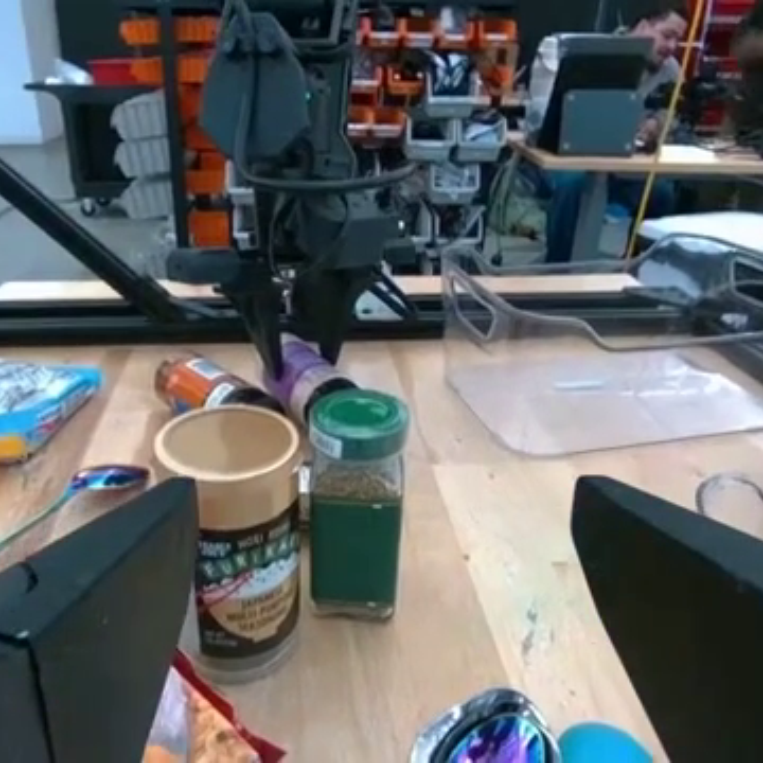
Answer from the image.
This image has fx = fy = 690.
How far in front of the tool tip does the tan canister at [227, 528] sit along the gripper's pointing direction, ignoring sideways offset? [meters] About 0.13 meters
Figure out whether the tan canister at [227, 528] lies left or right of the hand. Left
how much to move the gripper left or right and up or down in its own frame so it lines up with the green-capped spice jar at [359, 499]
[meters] 0.01 meters right and 0.10 meters down
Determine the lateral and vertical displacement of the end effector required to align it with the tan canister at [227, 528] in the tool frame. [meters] 0.05 meters left and 0.09 meters down
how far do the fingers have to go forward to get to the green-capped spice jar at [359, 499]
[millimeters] About 168 millimeters
